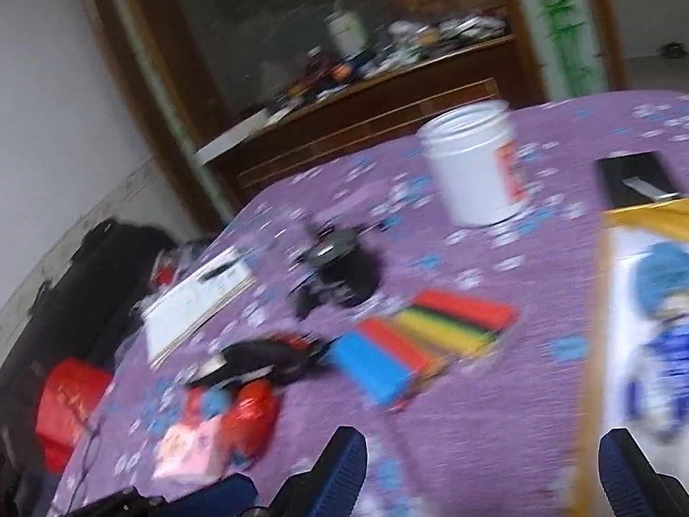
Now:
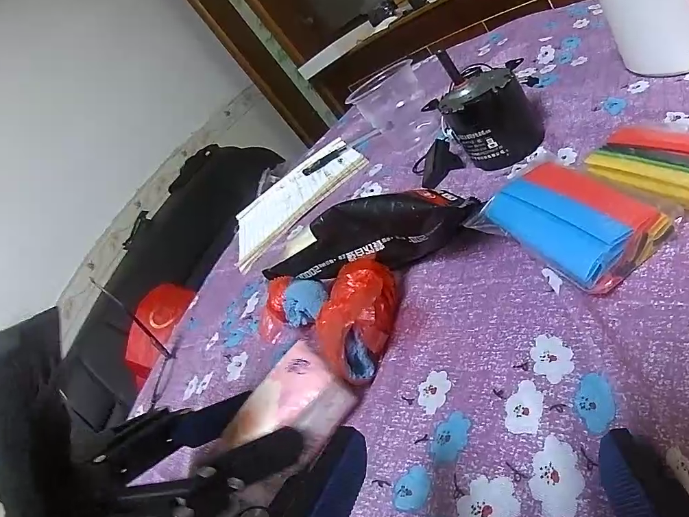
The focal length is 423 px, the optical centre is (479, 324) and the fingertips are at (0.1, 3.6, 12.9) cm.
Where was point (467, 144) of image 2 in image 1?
[324, 291]
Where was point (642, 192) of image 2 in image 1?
[427, 343]
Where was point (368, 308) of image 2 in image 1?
[259, 417]
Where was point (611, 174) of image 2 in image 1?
[411, 328]
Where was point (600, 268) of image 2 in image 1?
[395, 396]
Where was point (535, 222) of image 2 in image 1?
[361, 363]
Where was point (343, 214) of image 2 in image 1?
[240, 350]
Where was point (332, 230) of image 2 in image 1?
[234, 359]
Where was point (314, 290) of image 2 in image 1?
[222, 397]
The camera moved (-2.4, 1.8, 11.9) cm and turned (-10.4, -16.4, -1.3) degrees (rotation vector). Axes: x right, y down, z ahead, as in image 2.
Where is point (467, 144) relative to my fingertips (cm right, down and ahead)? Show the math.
Match in image 1: (324, 291)
Lens distortion: too large to triangulate
Depth ≈ 26.3 cm
Right of the camera ≈ -0.8 cm
Down from the camera ≈ -12.0 cm
Offset = (right, down, depth) - fingertips = (-0.8, -12.0, 26.3) - (0.1, 3.6, 12.9) = (-0.9, -15.6, 13.4) cm
Between the fingers? no
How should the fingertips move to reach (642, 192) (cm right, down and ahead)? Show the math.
Match in image 1: (427, 343)
Lens distortion: too large to triangulate
Depth ≈ 16.9 cm
Right of the camera ≈ 7.2 cm
Down from the camera ≈ -5.8 cm
Offset = (right, down, depth) - fingertips = (7.2, -5.8, 16.9) - (0.1, 3.6, 12.9) = (7.1, -9.4, 4.0) cm
Between the fingers? no
